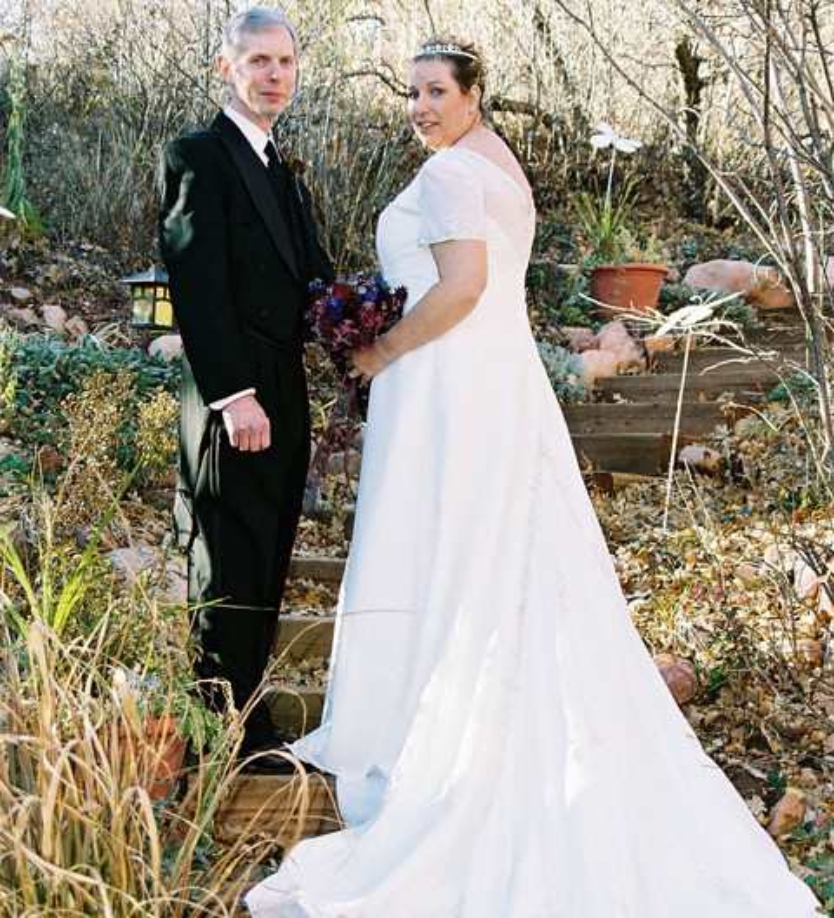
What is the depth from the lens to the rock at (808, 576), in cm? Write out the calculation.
Edge pixels: (803, 559), (803, 599)
True span parallel to the image plane ≈ 13.8 cm
Span in pixels = 599 - 559 = 40 px
Focal length ≈ 1210 px
Depth = focal length * true span / span in pixels = 1210 * 13.8 / 40 = 417.4 cm
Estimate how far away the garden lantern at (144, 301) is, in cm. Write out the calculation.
Edge pixels: (152, 264), (167, 330)
True span parallel to the image plane ≈ 26.6 cm
Span in pixels = sqrt((167 - 152)^2 + (330 - 264)^2) = 68 px
Depth = focal length * true span / span in pixels = 1210 * 26.6 / 68 = 473.3 cm
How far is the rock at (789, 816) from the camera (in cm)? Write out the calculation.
Edge pixels: (804, 794), (772, 836)
True span parallel to the image plane ≈ 14.3 cm
Span in pixels = sqrt((804 - 772)^2 + (836 - 794)^2) = 53 px
Depth = focal length * true span / span in pixels = 1210 * 14.3 / 53 = 326.5 cm
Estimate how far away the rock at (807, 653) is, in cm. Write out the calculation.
Edge pixels: (809, 638), (809, 667)
True span parallel to the image plane ≈ 9.4 cm
Span in pixels = 667 - 638 = 29 px
Depth = focal length * true span / span in pixels = 1210 * 9.4 / 29 = 392.2 cm
